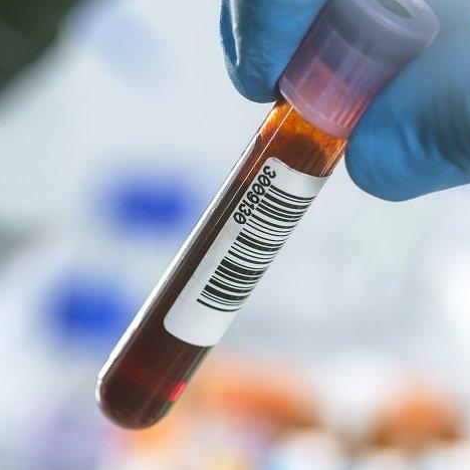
approx. length of the white label on tube at (242, 252): 3.1 centimeters
